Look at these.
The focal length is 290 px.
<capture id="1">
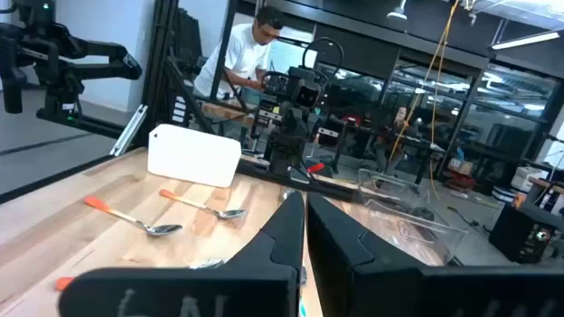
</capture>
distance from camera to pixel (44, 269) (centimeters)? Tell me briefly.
Around 28.8 centimetres.
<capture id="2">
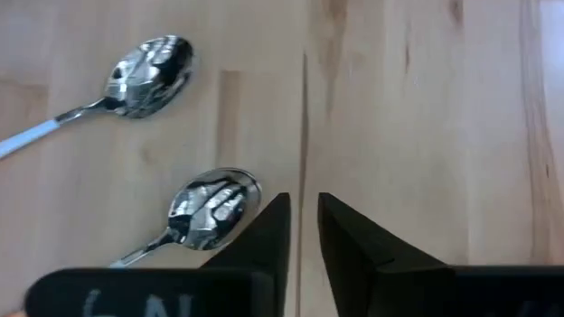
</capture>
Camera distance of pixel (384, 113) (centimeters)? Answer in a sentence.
It's about 15.3 centimetres away.
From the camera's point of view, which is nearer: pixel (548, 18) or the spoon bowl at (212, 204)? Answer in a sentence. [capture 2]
The spoon bowl at (212, 204) is the nearer one.
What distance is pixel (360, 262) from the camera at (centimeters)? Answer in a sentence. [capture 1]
I'd say 6.1 centimetres.
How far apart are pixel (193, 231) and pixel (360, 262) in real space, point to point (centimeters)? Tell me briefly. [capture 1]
Estimated: 38.8 centimetres.
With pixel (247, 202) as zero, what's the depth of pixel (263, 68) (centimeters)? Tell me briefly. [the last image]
Something like 2.6 centimetres.
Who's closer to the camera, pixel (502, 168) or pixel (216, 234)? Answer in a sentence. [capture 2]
Pixel (216, 234) is nearer the lens.
